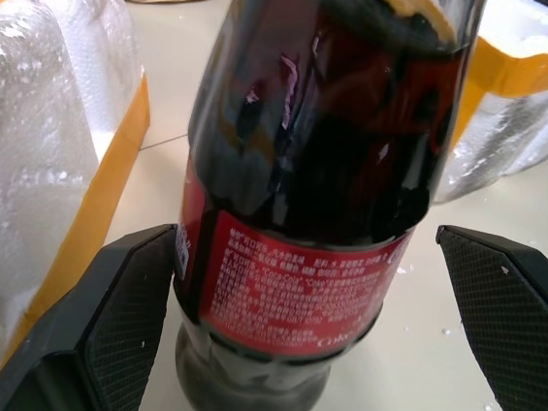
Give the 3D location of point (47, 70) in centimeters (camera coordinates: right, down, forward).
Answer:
(-7.4, -4.4, 12.3)

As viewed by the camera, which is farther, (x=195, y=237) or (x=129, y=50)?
(x=129, y=50)

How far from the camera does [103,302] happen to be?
63 mm

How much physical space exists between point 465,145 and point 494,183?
8.0 cm

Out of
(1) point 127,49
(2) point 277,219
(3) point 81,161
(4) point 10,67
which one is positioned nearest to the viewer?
(2) point 277,219

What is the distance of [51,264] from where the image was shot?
5.27 inches

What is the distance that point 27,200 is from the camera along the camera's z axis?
0.384ft

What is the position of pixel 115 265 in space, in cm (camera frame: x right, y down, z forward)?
(-2.9, 1.1, 7.1)

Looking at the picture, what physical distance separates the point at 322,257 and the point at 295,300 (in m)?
0.011

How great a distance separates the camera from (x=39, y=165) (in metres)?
0.122

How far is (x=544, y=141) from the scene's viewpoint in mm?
251

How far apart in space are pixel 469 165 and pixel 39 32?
20.9cm

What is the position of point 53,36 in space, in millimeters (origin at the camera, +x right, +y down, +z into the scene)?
(-74, -57, 127)

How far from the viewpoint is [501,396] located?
7.5 centimetres

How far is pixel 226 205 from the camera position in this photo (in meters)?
0.065

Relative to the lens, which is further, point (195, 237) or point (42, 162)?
point (42, 162)

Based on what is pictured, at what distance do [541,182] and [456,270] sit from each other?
0.754ft

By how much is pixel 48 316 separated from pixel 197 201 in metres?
0.031

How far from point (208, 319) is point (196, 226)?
2.1 cm

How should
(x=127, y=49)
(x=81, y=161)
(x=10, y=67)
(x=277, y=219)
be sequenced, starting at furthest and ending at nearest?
(x=127, y=49) > (x=81, y=161) > (x=10, y=67) > (x=277, y=219)

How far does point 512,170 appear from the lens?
0.264 m

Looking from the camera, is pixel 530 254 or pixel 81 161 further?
pixel 81 161

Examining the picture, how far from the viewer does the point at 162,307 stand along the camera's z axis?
0.278 ft
